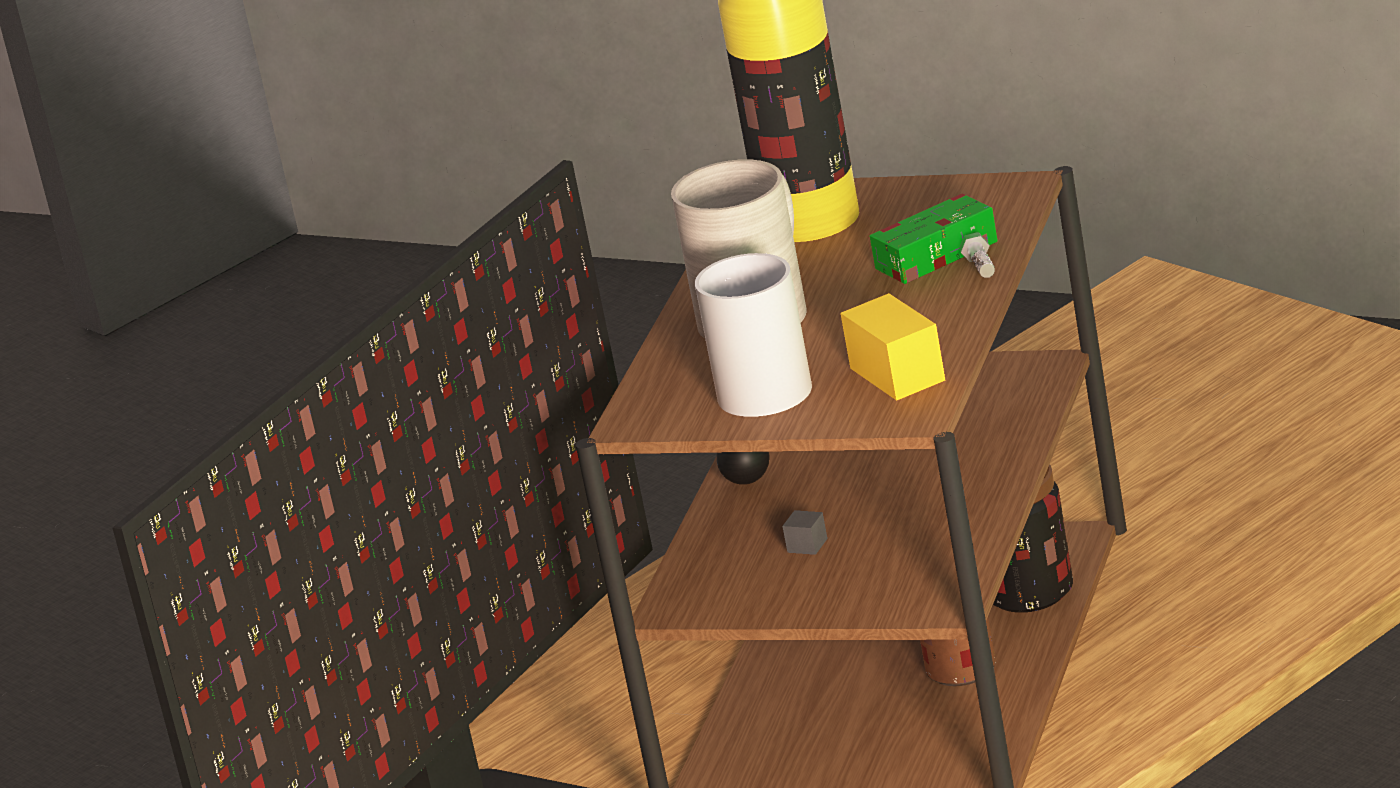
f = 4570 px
please estimate depth for the block near x=893, y=346
Measure in centimetres. No need to be exact.
315

distance the block near x=893, y=346 and the mug near x=753, y=334
Measure in centimetres. No need to be exact.
10

What is the distance between the camera and the box near x=930, y=238? Measure in centimetres. No need to be exact.
332

Where along the depth axis is the mug near x=753, y=334, counting from the camera? Measure in centimetres. No need to be exact.
316

is the camera less than 720 centimeters away from pixel x=861, y=158
Answer yes or no.
Yes.

